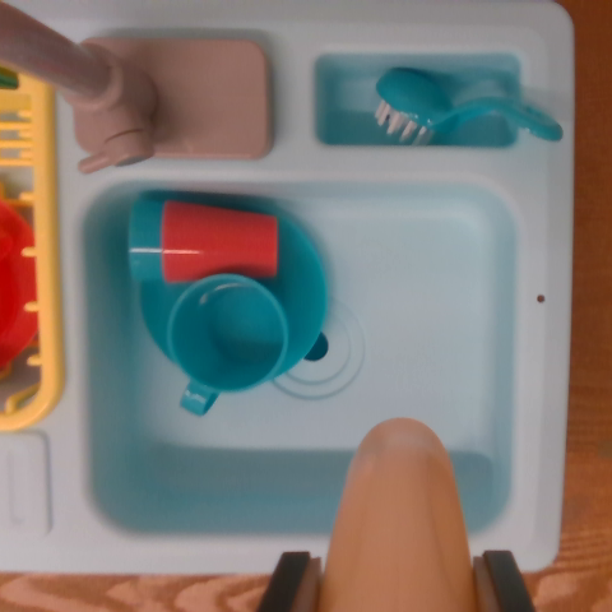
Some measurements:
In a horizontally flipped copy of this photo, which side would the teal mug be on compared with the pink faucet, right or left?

left

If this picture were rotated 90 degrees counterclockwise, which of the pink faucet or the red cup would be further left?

the pink faucet

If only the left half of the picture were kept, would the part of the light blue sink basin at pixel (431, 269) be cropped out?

yes

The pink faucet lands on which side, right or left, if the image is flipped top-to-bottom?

left

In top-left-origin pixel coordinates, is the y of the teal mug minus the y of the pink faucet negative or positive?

positive

